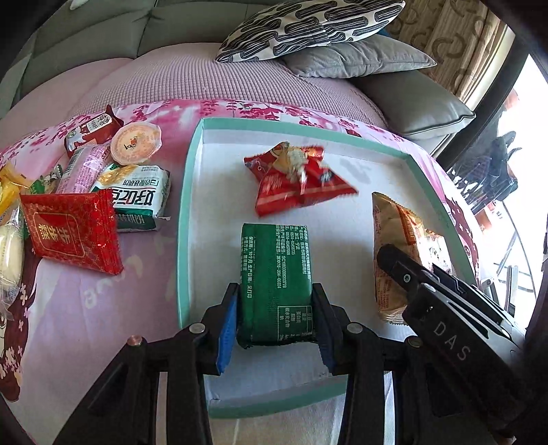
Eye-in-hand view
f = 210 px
Operator: So how far away from us is the spot near (136, 142) in this picture? Give it in m. Return JSON.
Robot: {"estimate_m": 0.141}
Operator: Given 0.5 meters, is the spot at (314, 112) nearer the camera than that? Return JSON.
Robot: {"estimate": true}
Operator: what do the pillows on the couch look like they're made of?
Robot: fabric
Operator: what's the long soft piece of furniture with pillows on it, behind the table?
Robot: a sofa
Operator: Work out how far the green snack pack near (275, 284) is from the camera's viewpoint. Give it in m. Return JSON.
Robot: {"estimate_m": 0.110}
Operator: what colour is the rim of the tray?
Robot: pale green
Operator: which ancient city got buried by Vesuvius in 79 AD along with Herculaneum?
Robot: Pompeii was buried along with Herculaneum in that eruption.
